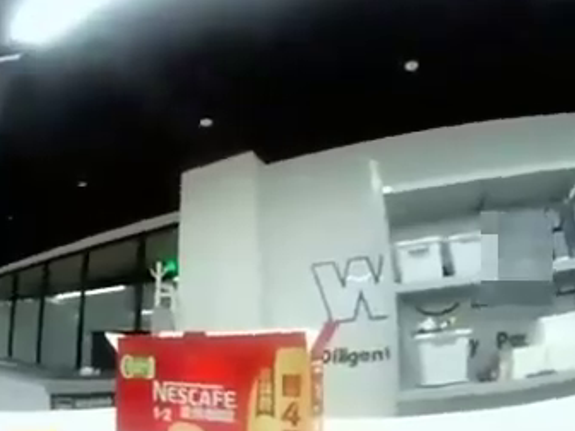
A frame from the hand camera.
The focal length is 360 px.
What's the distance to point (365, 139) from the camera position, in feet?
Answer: 9.6
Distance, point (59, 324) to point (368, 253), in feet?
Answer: 12.6
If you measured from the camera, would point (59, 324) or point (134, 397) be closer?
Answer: point (134, 397)
